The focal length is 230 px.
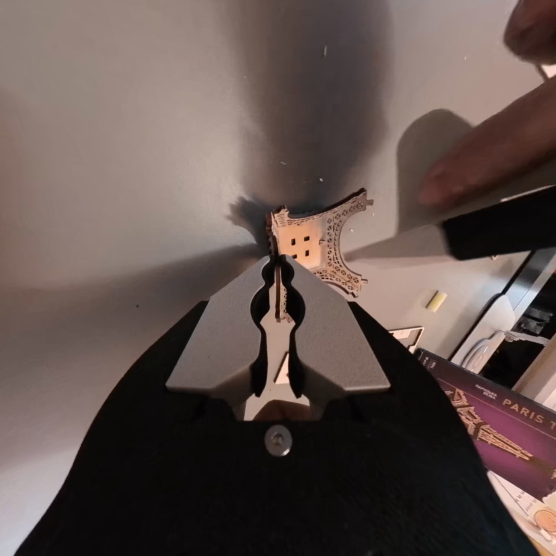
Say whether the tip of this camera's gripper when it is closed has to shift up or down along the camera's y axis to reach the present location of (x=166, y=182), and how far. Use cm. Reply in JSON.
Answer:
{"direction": "up", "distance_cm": 3.3}

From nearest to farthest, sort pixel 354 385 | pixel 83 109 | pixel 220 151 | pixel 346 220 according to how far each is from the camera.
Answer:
1. pixel 354 385
2. pixel 83 109
3. pixel 220 151
4. pixel 346 220

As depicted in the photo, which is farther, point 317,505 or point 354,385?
point 354,385

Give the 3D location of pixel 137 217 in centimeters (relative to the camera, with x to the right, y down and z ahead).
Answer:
(-6.9, -3.0, 11.6)

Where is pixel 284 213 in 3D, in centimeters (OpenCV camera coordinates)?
(0.4, -3.8, 13.7)

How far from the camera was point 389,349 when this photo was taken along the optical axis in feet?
0.246

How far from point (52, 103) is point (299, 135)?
0.112m

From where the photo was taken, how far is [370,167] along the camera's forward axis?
6.64 inches

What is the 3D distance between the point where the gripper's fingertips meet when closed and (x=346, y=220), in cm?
5.4

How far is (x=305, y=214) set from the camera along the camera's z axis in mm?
150

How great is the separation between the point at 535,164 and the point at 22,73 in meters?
0.173

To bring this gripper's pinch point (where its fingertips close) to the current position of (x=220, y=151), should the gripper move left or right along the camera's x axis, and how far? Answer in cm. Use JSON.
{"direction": "left", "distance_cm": 3.0}

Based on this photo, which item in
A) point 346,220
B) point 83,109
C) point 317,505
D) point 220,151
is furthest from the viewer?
point 346,220

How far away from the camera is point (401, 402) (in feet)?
0.199

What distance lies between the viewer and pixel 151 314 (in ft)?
0.448

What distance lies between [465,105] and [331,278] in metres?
0.180

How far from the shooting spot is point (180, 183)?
0.389 ft

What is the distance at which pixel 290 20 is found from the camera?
0.374ft

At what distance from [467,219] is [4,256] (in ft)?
0.592

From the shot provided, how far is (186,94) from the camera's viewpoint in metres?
0.106

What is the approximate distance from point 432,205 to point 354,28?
0.381ft

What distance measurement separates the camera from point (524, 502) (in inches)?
10.85

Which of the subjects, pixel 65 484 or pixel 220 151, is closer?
pixel 65 484

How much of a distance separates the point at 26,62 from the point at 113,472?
13.3 centimetres

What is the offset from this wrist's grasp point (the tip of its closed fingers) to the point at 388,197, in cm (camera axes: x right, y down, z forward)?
(8.9, -5.1, 3.6)

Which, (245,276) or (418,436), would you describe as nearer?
(418,436)

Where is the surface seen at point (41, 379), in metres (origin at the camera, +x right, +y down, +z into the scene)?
(-0.124, 0.053, 0.122)
